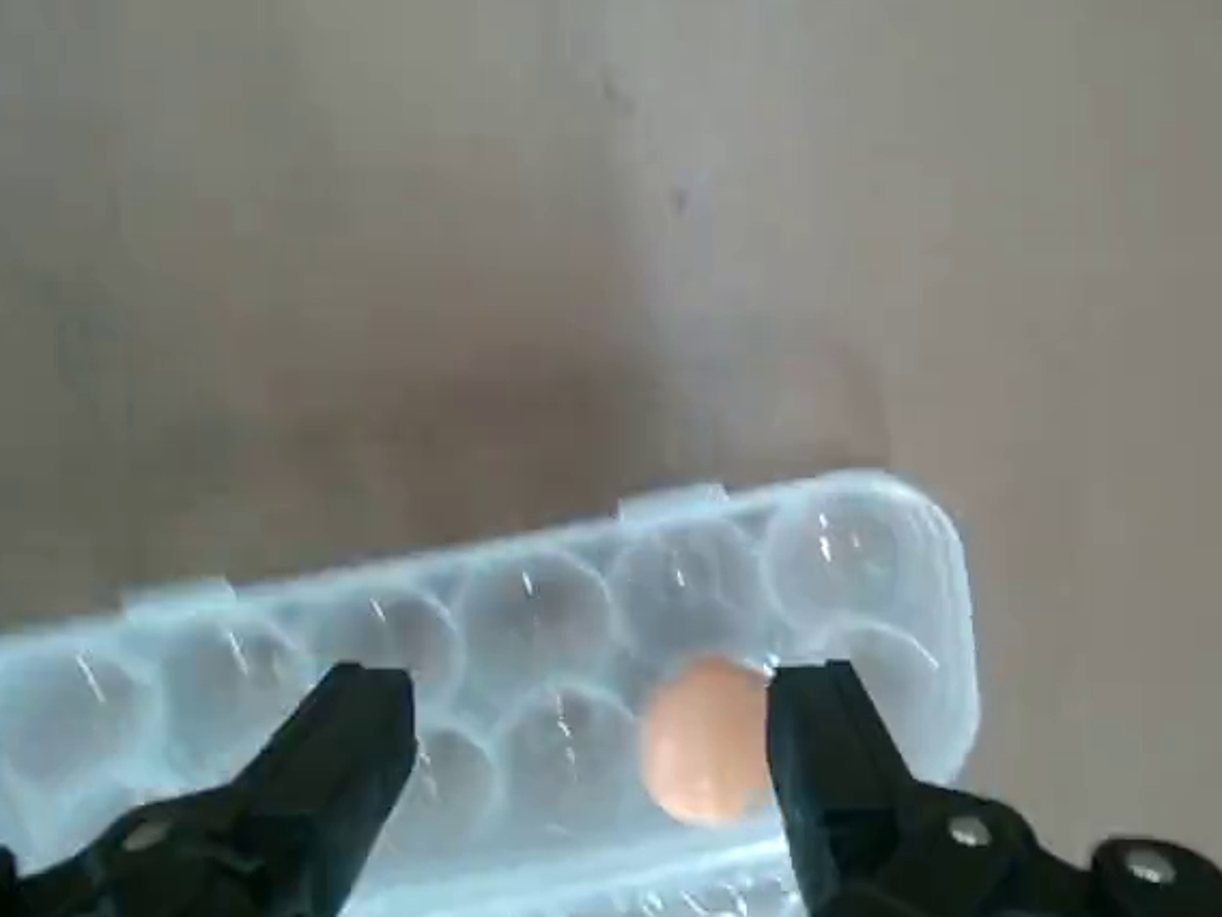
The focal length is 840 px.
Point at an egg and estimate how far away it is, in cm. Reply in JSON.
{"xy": [706, 743], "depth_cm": 24.2}
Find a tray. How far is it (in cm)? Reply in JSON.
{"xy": [515, 605], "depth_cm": 26.1}
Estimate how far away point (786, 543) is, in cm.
25.9
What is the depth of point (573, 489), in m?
0.270
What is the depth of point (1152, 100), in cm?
25.3
